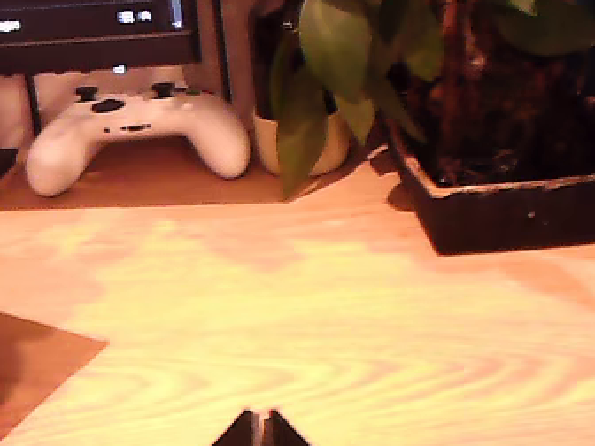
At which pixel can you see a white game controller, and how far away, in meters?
(133,130), 0.575 meters

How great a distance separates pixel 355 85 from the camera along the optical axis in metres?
0.43

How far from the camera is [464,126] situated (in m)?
0.50

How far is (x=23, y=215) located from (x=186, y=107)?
136mm

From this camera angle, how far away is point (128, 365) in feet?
1.26

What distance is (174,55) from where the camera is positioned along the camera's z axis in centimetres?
43.9

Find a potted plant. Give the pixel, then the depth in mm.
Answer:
[486,66], 487 mm

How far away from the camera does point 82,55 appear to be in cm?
44.2

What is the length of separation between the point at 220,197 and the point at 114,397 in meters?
0.21

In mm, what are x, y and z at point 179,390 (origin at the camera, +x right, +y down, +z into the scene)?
(-54, 77, 366)

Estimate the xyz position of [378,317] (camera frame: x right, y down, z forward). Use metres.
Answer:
(0.040, 0.048, 0.407)

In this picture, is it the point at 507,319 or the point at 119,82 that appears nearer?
the point at 507,319

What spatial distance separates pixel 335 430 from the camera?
336 millimetres

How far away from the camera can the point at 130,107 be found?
0.58m

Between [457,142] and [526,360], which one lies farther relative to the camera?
[457,142]

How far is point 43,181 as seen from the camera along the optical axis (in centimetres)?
55.4

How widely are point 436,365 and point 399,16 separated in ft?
0.61

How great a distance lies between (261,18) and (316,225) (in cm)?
14.2
